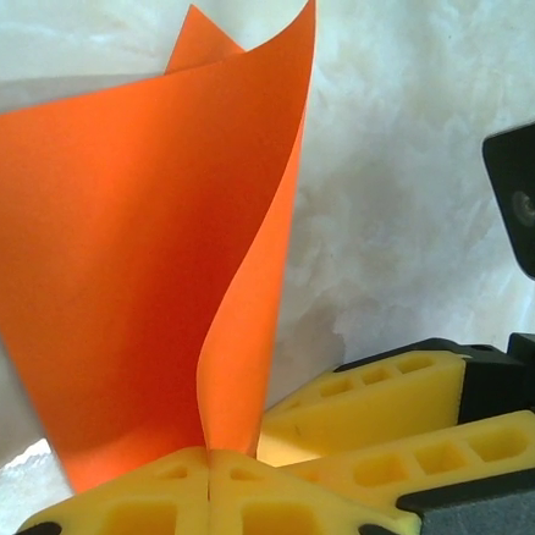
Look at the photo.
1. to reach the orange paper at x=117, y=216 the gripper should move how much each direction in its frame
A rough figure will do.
2 cm to the left, then 4 cm up, then 3 cm forward
